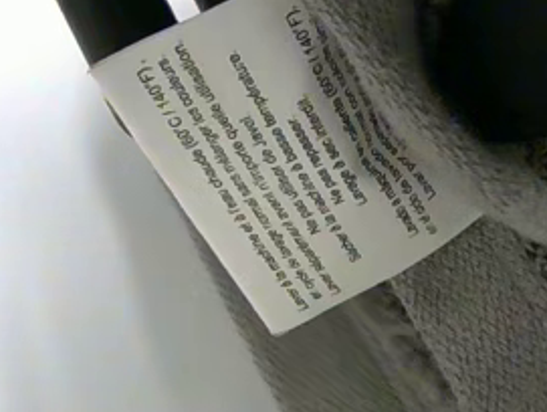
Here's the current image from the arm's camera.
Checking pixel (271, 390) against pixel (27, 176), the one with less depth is pixel (271, 390).
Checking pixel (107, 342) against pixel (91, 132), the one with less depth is pixel (107, 342).
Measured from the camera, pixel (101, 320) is 6.1 inches away.
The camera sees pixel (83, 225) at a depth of 6.7 inches.
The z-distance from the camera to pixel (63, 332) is 6.2 inches.
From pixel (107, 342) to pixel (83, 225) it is 1.2 inches.
